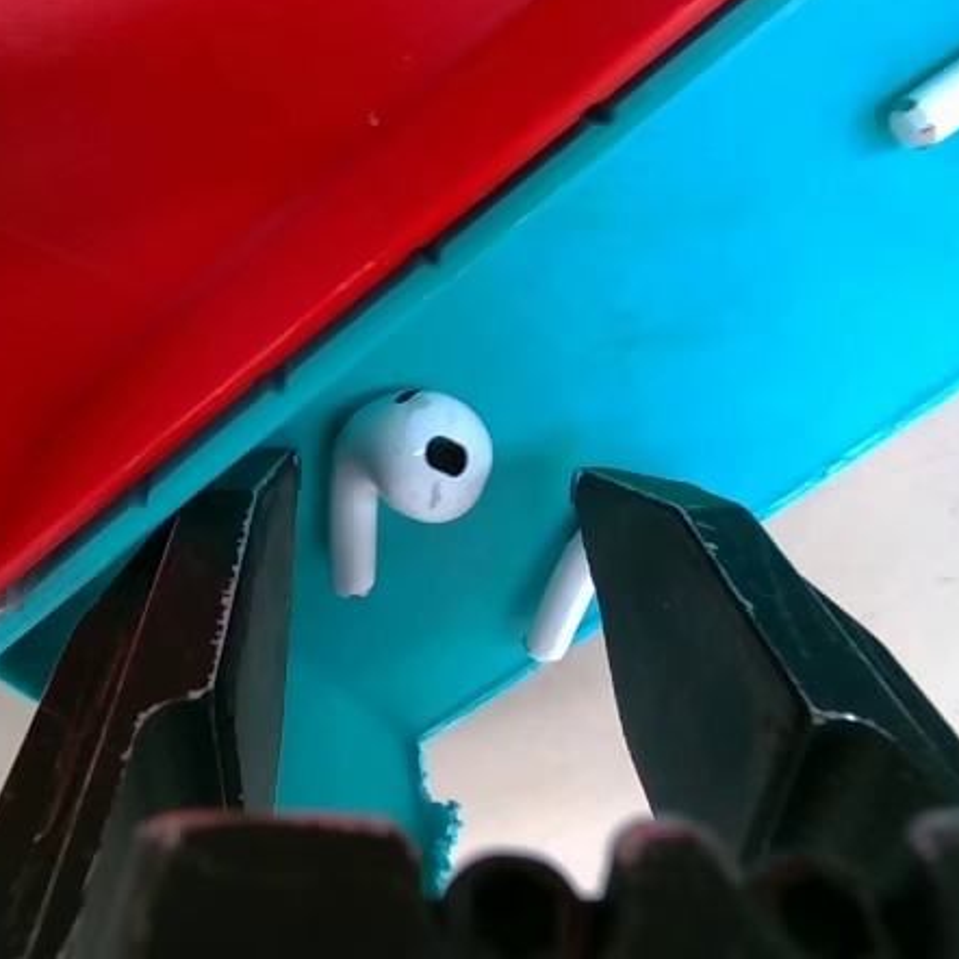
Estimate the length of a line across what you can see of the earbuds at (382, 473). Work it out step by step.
Real span ≈ 1.4 cm
Endpoints: (345, 428), (422, 522)
Apparent span = √((422 - 345)² + (522 - 428)²) = 122 px
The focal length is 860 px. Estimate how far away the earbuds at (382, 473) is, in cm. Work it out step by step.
Depth = focal length · real span / apparent span = 860 · 1.4 / 122 = 9.9 cm
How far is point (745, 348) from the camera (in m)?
0.104
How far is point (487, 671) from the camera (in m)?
0.123
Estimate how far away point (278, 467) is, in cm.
9.3
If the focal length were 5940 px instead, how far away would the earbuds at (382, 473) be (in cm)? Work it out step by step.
Depth = focal length · real span / apparent span = 5940 · 1.4 / 122 = 68.2 cm
